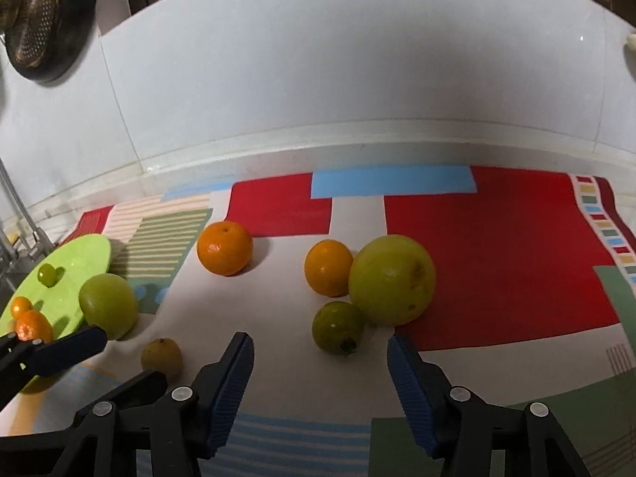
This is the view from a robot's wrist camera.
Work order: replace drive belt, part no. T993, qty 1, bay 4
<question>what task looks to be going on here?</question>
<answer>It looks like a gripper is picking up or sorting fruit.</answer>
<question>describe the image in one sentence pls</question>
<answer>Several orange and green round fruits sit on a colorful patterned cloth against a white tiled wall, with a green plate at the left and dark gripper fingers in the foreground.</answer>
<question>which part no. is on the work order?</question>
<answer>T993</answer>
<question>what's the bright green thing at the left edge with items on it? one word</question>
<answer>Plate</answer>
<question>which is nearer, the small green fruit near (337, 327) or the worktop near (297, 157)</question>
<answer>Should be the small green fruit.</answer>
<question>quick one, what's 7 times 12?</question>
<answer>84</answer>
